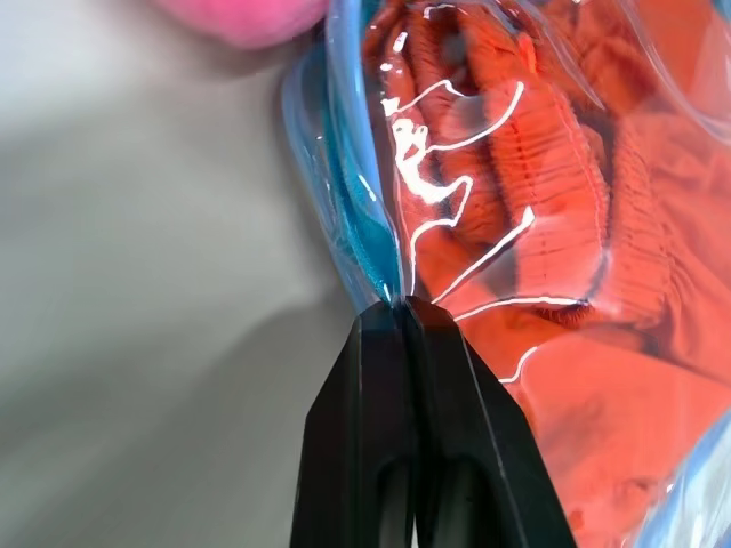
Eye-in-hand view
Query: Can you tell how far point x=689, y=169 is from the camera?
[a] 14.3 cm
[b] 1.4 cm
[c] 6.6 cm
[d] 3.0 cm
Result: [a] 14.3 cm
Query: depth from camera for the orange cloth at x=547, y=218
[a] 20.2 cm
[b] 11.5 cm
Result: [b] 11.5 cm
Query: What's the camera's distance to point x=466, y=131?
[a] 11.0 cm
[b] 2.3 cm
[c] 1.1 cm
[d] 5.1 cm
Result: [a] 11.0 cm
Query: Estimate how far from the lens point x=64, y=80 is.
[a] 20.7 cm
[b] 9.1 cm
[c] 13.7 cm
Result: [b] 9.1 cm
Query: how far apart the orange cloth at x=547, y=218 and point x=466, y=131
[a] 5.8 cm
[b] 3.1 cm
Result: [b] 3.1 cm
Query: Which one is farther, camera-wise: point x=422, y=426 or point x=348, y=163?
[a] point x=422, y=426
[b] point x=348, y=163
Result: [b] point x=348, y=163
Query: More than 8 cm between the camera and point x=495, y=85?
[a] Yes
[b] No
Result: [a] Yes
